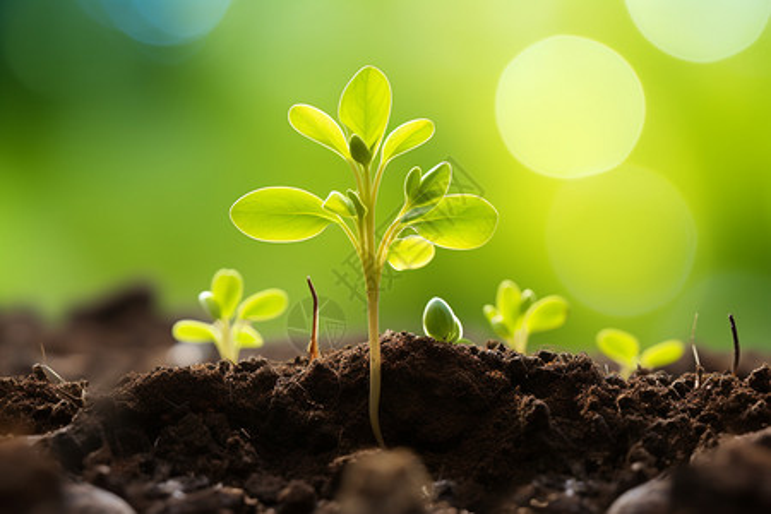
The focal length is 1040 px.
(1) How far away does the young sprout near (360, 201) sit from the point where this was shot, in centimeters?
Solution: 22.7 cm
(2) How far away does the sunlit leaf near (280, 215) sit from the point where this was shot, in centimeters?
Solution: 23.0 cm
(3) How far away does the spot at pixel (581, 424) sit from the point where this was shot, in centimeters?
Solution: 22.4 cm
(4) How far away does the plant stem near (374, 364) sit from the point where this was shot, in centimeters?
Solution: 22.1 cm
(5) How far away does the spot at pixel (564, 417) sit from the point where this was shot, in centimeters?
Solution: 22.8 cm
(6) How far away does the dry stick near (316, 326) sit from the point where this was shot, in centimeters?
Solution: 25.1 cm
